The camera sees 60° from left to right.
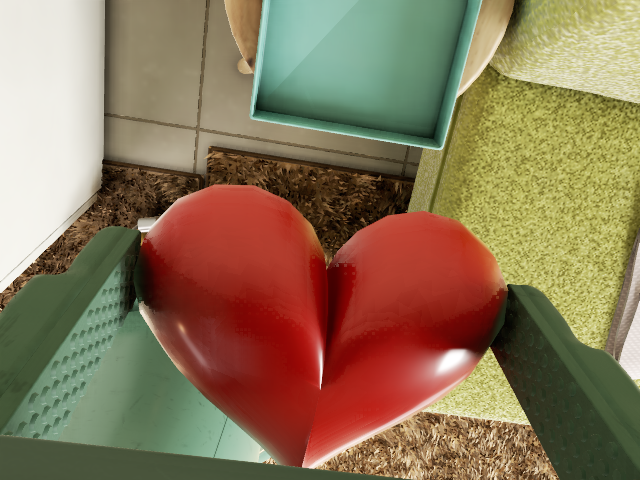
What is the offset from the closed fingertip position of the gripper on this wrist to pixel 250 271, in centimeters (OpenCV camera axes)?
(-1.7, -0.6, -2.7)

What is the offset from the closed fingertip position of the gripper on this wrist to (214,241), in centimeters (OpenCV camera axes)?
(-2.5, -1.3, -2.6)

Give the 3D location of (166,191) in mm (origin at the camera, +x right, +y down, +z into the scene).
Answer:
(-302, -95, 1081)

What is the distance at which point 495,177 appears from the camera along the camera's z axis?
2.302 feet

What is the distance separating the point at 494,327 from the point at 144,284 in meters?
0.090

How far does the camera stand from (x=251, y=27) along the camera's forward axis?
55.1 centimetres

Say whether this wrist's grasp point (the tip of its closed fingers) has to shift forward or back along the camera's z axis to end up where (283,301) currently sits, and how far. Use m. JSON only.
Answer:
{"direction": "back", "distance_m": 0.027}

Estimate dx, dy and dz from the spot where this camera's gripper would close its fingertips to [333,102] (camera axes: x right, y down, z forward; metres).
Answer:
(0.013, -0.158, 0.427)

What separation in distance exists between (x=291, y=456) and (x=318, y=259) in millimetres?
53

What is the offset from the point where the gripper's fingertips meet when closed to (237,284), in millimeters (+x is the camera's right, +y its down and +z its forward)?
(-20, -3, -27)

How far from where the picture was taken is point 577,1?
455mm

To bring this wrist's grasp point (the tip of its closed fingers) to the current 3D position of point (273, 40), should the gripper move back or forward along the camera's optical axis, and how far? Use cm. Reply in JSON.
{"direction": "forward", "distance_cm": 40.1}

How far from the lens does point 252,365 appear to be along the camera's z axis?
0.129 metres

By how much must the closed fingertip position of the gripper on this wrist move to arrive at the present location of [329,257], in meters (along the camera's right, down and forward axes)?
(0.019, 0.023, 0.994)

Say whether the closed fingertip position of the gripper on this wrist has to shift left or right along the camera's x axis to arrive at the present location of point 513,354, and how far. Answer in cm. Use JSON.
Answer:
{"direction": "right", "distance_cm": 4.9}

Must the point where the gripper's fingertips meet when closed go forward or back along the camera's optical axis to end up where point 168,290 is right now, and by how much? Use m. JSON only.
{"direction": "back", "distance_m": 0.022}

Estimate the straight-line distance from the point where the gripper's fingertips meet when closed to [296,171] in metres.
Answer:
0.932

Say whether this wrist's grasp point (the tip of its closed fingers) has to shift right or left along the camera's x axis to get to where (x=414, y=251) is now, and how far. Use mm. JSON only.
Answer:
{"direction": "right", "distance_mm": 22}

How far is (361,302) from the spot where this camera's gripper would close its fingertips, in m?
0.024

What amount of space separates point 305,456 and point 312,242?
0.056 m
